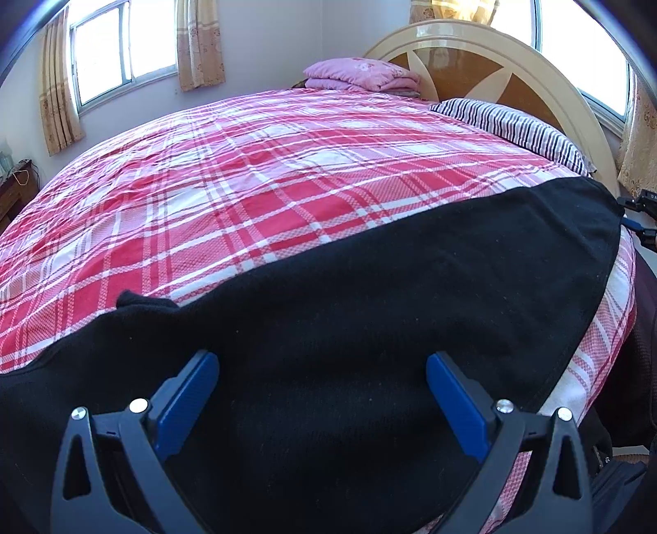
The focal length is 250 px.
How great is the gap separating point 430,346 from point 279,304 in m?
0.08

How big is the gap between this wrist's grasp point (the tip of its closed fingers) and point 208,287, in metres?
0.07

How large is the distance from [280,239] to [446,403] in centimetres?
13.7

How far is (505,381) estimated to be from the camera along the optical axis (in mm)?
97

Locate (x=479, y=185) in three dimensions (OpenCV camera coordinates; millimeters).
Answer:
(179, -108, 228)

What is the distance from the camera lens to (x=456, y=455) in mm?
79

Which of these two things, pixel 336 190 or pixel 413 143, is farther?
pixel 413 143

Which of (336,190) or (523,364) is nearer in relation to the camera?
(523,364)

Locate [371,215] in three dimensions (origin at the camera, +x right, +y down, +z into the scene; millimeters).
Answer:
(39, -50, 187)

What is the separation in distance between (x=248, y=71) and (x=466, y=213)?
7.439 ft

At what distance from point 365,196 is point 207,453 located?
0.681 feet

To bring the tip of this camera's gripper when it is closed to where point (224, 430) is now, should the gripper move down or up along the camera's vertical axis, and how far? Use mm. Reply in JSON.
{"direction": "down", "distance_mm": 29}

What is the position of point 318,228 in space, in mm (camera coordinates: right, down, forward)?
(-1, -36, 174)

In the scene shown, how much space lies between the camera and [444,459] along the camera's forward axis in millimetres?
78

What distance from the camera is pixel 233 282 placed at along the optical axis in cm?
12.1

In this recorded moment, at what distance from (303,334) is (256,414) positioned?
4.2cm

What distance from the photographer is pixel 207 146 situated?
1.125 ft

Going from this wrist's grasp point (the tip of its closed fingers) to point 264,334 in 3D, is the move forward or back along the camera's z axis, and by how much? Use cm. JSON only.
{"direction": "back", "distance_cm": 2.0}

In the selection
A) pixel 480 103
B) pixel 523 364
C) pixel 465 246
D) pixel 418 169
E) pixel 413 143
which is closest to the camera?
pixel 523 364

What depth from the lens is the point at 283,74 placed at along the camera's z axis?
1.64 metres

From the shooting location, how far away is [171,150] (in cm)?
35.8

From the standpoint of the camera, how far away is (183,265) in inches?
6.19

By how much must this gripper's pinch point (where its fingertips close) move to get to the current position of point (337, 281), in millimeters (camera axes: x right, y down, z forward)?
(9, -34, 1)

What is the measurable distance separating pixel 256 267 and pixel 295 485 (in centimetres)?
10.9

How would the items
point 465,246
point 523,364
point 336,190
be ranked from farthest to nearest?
point 336,190 > point 465,246 > point 523,364

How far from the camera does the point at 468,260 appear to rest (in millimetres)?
147

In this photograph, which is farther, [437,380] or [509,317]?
[509,317]
